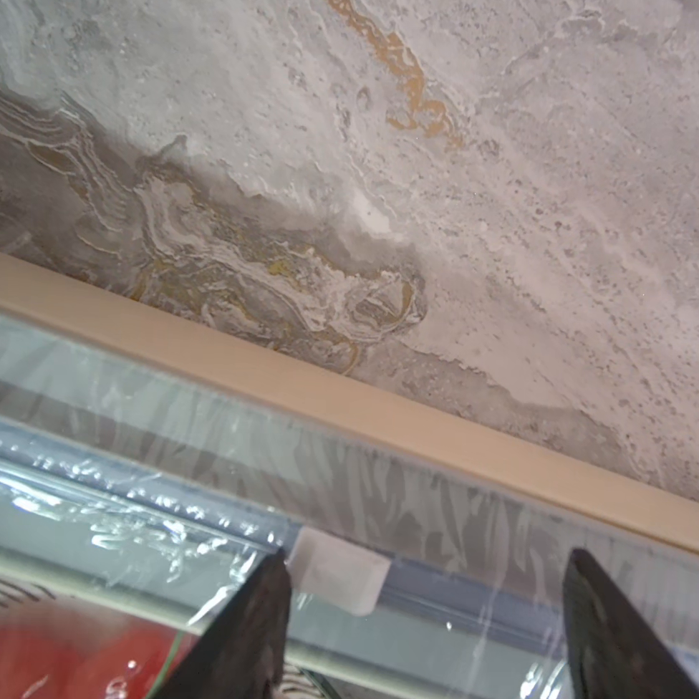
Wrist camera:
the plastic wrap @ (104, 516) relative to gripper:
Left by 7 centimeters, up by 1 centimeter, forward by 1 centimeter
